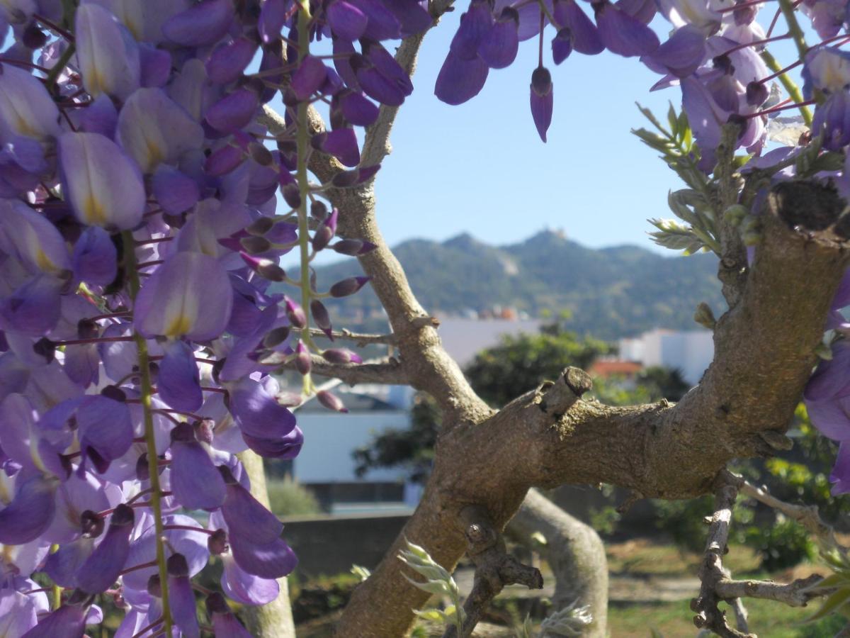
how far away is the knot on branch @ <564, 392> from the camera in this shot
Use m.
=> Approximately 0.595 m
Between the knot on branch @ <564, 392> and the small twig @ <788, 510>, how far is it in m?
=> Approximately 0.104 m
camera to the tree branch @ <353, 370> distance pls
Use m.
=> Approximately 0.627 m
